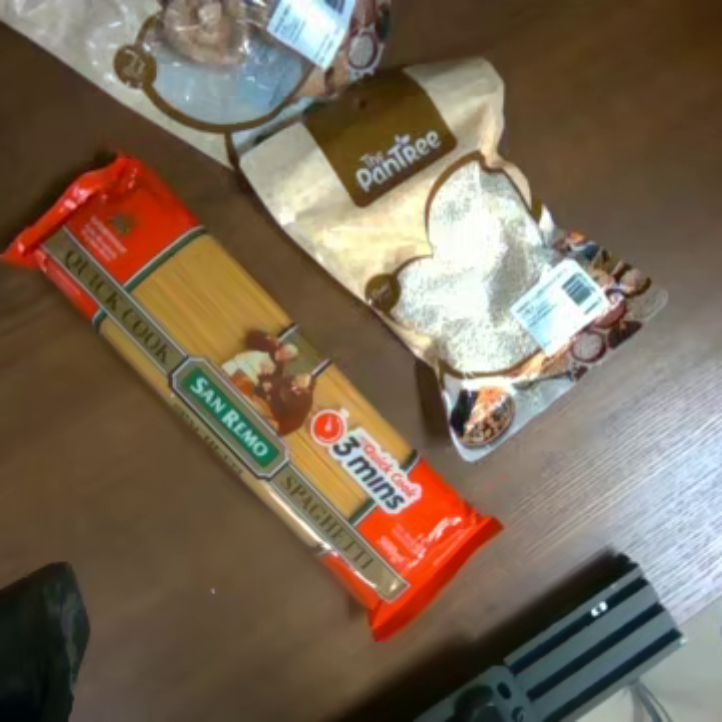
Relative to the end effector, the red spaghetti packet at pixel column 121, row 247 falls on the left.
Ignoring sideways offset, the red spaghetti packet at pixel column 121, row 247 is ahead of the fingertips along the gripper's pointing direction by 10.9 inches.
